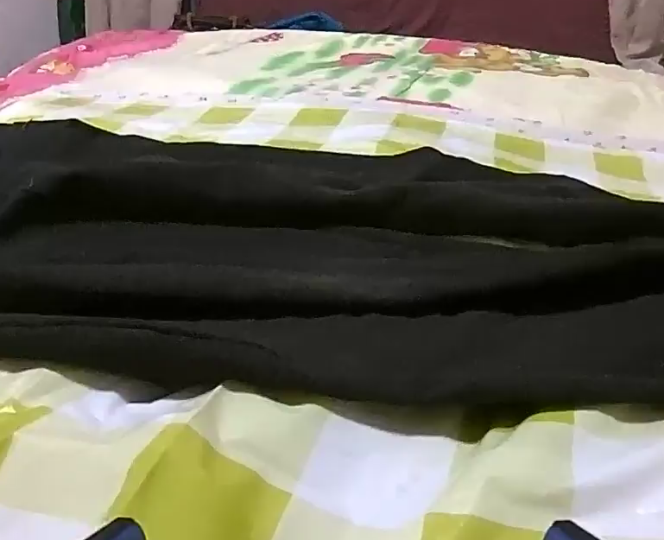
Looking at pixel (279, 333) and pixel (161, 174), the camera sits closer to pixel (279, 333).
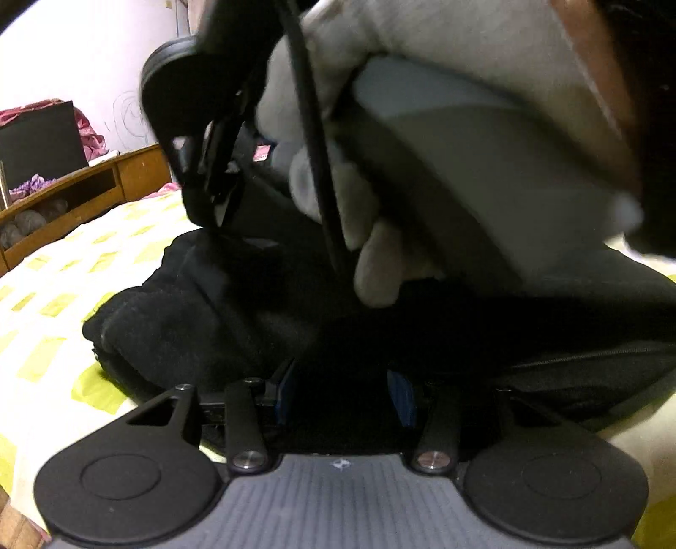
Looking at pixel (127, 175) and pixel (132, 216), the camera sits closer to pixel (132, 216).
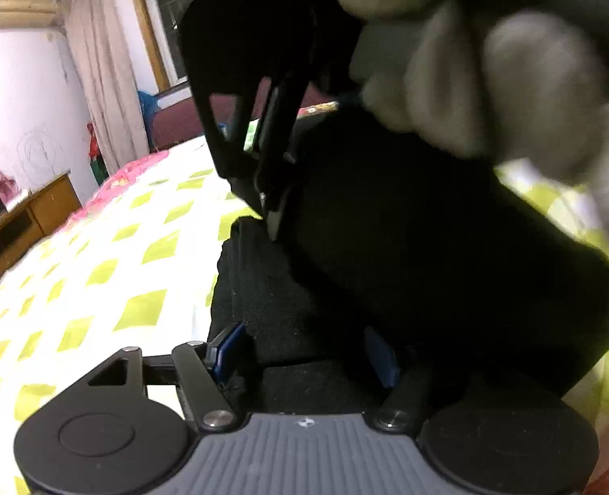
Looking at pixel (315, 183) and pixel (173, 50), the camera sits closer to pixel (315, 183).
